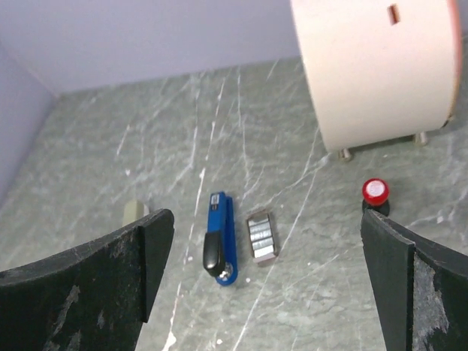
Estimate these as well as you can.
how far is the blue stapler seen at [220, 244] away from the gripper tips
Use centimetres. 35.8
